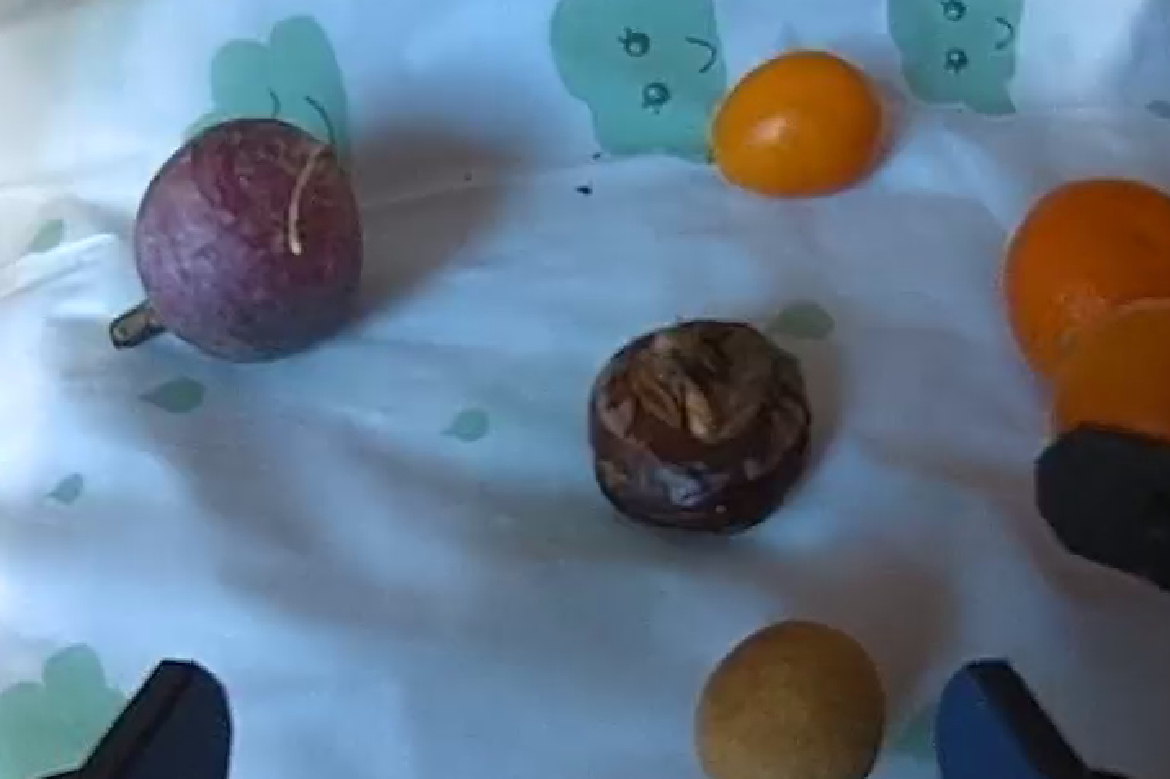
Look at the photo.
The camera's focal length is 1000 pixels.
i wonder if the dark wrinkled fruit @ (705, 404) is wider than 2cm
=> yes
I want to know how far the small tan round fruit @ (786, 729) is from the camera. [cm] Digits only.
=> 12.2
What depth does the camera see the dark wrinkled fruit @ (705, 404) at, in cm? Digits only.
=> 16.0
